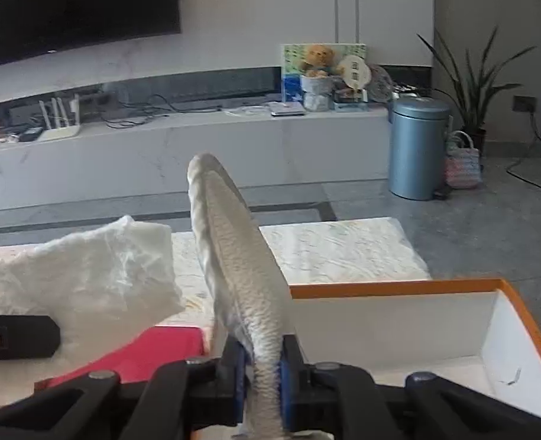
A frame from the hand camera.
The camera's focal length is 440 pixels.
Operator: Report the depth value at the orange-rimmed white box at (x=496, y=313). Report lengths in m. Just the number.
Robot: 0.425
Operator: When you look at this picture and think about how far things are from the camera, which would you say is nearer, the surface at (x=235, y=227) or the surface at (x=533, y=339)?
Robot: surface at (x=235, y=227)
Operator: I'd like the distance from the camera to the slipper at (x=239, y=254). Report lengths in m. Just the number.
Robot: 0.135
